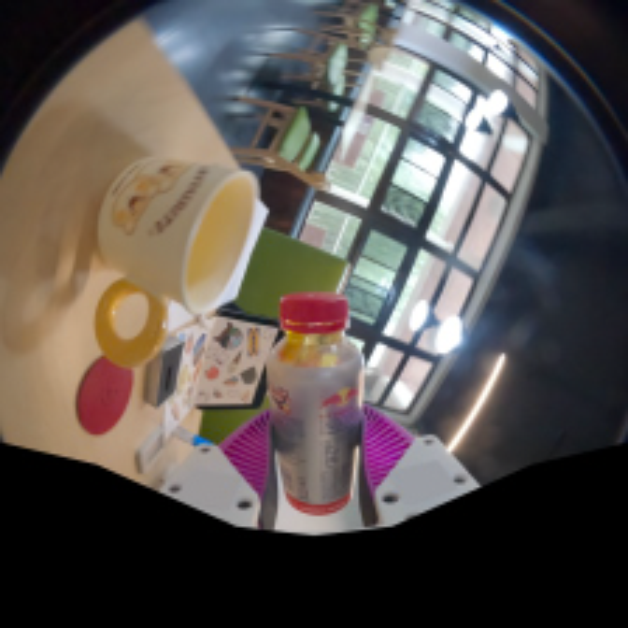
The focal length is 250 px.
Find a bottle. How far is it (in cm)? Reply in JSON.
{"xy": [315, 374], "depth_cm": 9.8}
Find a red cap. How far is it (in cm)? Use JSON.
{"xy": [301, 312], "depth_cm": 10.2}
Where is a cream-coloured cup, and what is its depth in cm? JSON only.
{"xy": [178, 231], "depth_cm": 10.3}
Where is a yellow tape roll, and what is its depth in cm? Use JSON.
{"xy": [133, 351], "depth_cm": 11.3}
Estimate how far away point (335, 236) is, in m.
2.846
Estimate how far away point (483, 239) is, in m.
2.645
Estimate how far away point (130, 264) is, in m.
0.109
